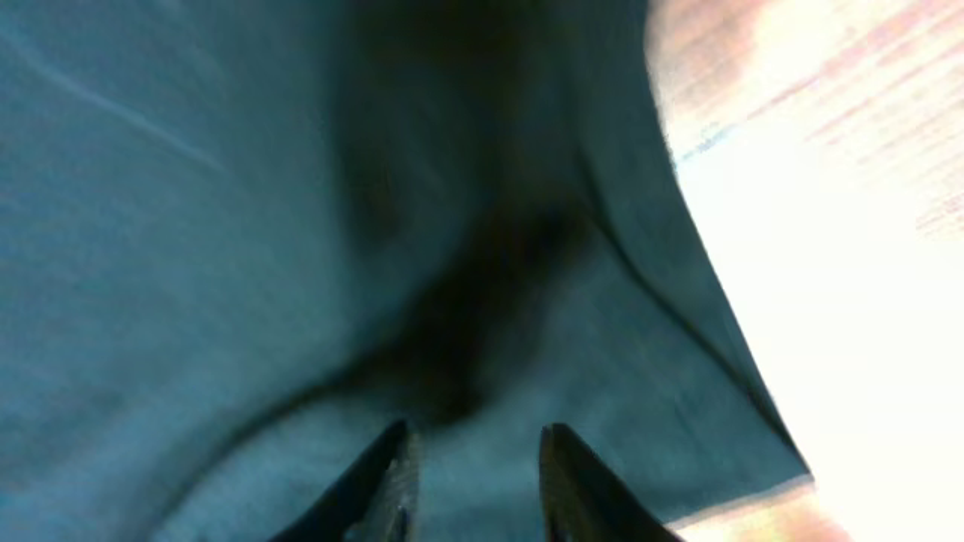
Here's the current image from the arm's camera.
> sideways and vertical correction to aim the gripper at the gray garment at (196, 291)?
a) left 7.5 centimetres and up 1.2 centimetres b) right 7.5 centimetres and up 1.2 centimetres
a)
> depth of the gray garment
a) 12.9 centimetres b) 23.2 centimetres
a)
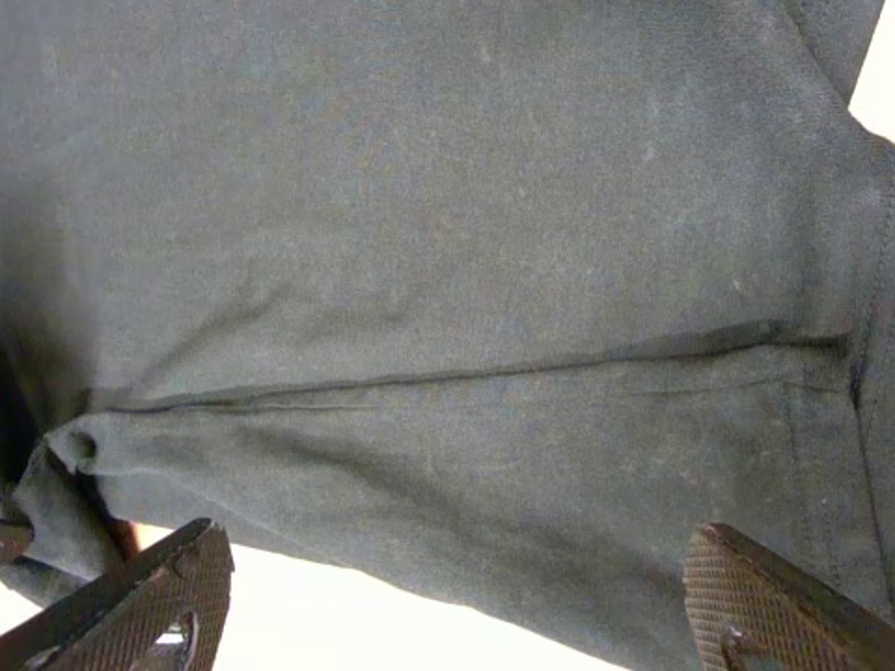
> depth of the garment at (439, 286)
a) 38.7 centimetres b) 23.4 centimetres c) 64.0 centimetres
b)
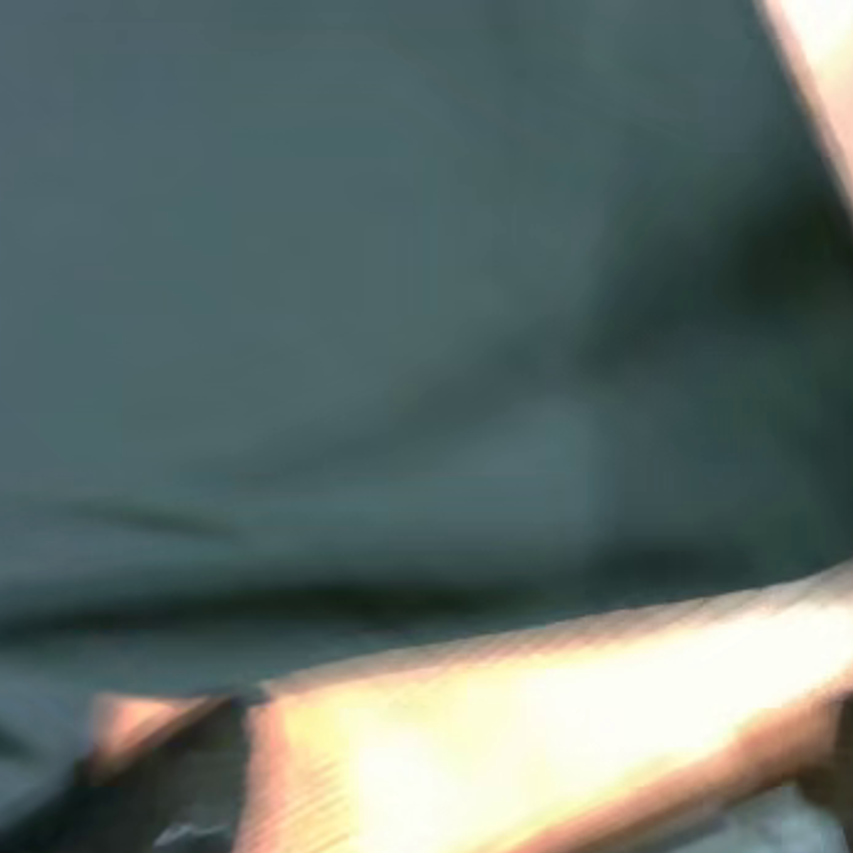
> depth of the garment at (330, 333)
a) 5.4 centimetres b) 22.4 centimetres c) 45.6 centimetres d) 11.0 centimetres
b)
